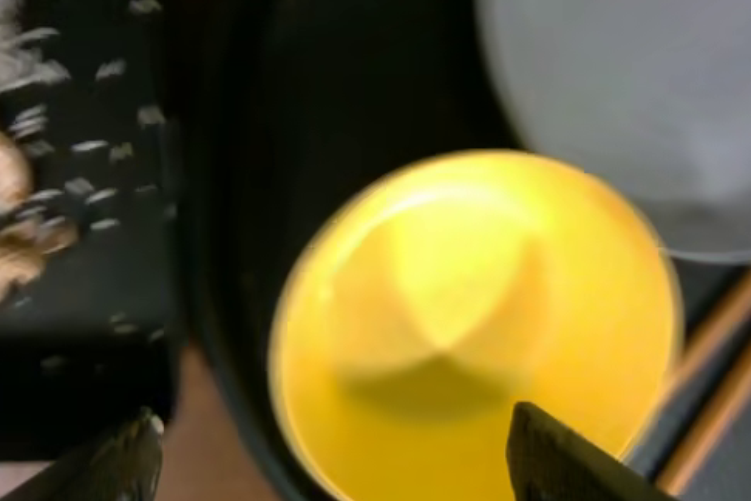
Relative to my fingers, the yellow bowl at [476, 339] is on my right.
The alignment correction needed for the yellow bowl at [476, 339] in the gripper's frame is 5.4 cm right and 4.1 cm down.
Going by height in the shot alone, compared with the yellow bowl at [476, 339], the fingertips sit lower.
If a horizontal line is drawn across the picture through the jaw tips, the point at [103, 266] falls above it.
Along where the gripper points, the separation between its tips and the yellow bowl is 8.8 cm.
